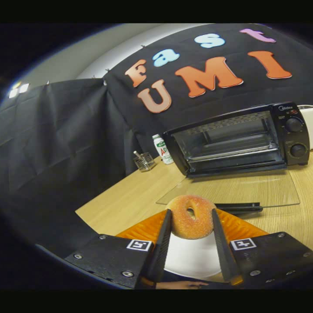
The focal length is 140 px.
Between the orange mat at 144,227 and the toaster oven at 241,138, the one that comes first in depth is the orange mat.
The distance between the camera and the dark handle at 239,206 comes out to 170 millimeters.
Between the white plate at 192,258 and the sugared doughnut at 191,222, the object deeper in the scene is the white plate.
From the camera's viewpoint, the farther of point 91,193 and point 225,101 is point 91,193.
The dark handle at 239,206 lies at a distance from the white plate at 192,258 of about 115 millimeters.
